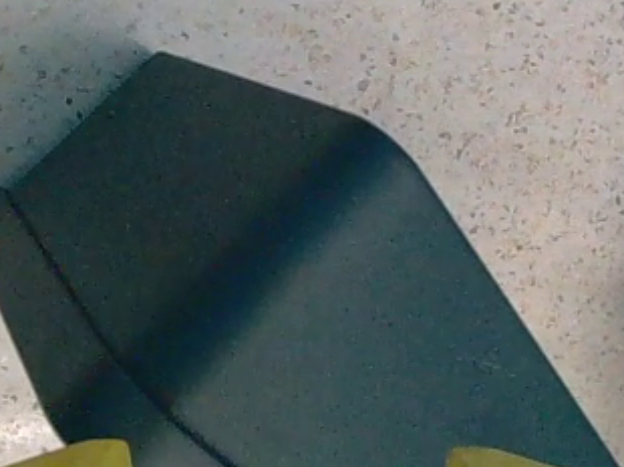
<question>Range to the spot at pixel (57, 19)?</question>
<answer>21.8 cm</answer>
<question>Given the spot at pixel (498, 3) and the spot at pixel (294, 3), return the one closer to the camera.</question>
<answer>The spot at pixel (294, 3)</answer>
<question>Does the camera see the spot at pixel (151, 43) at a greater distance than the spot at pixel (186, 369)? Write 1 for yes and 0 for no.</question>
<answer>1</answer>
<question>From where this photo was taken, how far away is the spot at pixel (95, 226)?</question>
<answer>16.5 cm</answer>
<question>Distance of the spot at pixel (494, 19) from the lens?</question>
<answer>29.4 cm</answer>
